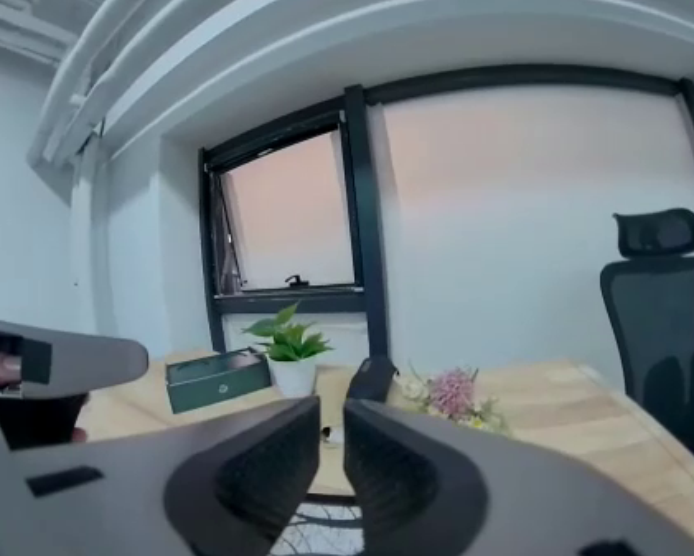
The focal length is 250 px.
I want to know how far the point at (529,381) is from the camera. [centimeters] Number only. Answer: 44.9
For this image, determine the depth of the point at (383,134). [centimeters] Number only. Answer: 97.5
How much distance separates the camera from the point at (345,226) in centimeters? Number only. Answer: 111.7
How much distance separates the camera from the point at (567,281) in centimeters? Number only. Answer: 78.3
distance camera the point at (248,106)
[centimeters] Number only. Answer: 92.6
